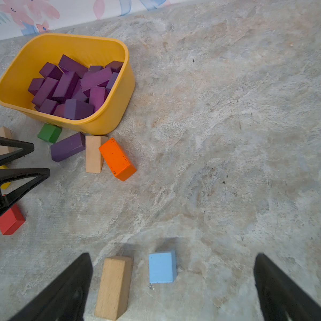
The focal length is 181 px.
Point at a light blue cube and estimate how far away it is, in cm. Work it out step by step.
Location: (162, 266)
Edge pixels: (149, 267), (176, 266)
Size in the image = sqrt((176 - 149)^2 + (267 - 266)^2) = 27 px
Actual size ≈ 3.6 cm
Depth = focal length * actual size / size in the image = 181 * 3.6 / 27 = 24.1 cm
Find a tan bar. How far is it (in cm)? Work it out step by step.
Location: (113, 286)
Edge pixels: (99, 285), (129, 289)
Size in the image = sqrt((129 - 99)^2 + (289 - 285)^2) = 30 px
Actual size ≈ 4.0 cm
Depth = focal length * actual size / size in the image = 181 * 4.0 / 30 = 24.1 cm
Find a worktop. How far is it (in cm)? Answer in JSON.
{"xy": [265, 138], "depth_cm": 30.7}
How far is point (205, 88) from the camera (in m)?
0.358
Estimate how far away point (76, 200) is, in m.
0.323
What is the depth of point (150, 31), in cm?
44.1
